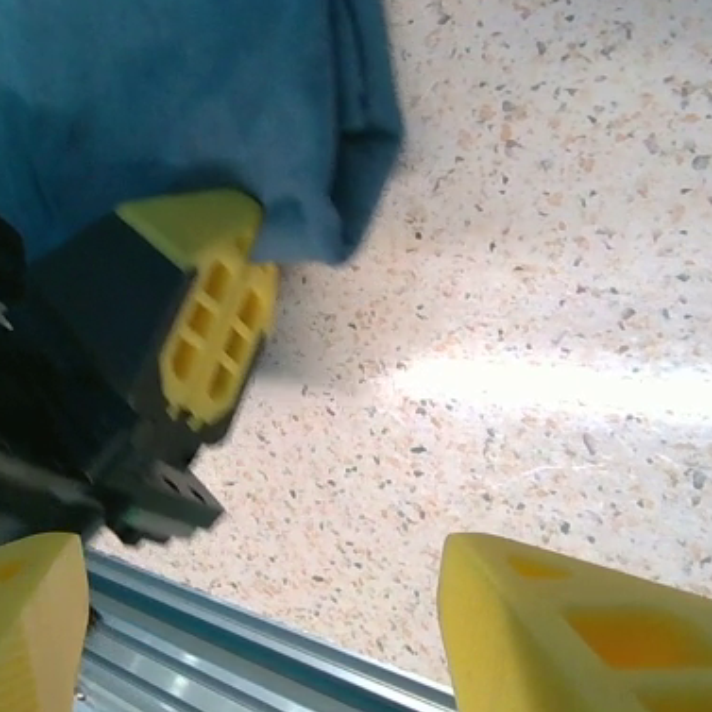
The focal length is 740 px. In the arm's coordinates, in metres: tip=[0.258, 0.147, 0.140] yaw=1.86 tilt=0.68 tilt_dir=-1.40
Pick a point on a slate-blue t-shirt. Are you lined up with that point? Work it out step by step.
Slate-blue t-shirt: pixel (135, 2)
Spot straight below the gripper: (580, 275)
Error right in the image ≈ -0.143 m
Error up in the image ≈ 0.066 m
Image right, in the arm's axes = (cos(yaw), sin(yaw)) = (cos(1.86), sin(1.86)) = (-0.285, 0.958)
Image up, in the arm's axes = (-sin(yaw), cos(yaw)) = (-0.958, -0.285)
Move = error right × image right + error up × image up = -0.143 × (-0.285, 0.958) + 0.066 × (-0.958, -0.285) = (-0.022, -0.156) m
Target = tip + move = (0.258, 0.147) + (-0.022, -0.156) = (0.236, -0.009) m
Length of the move = √((-0.022)² + (-0.156)²) = 0.158 m
Lined up (within 0.02 m)? 0.158 ≥ 0.02, so no
